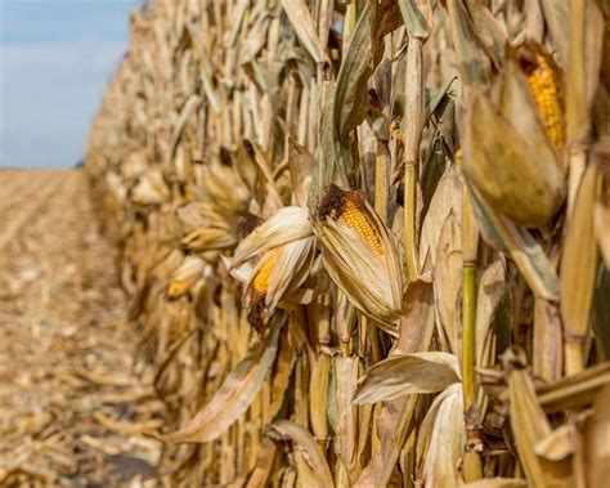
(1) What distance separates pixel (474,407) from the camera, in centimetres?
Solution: 168.9cm
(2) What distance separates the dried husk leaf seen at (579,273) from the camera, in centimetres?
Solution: 150.8cm
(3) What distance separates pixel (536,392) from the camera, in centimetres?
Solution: 152.1cm
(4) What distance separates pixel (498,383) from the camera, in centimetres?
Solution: 159.5cm
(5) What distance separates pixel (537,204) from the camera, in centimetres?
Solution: 152.7cm
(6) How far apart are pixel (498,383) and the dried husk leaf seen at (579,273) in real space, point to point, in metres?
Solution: 0.173m
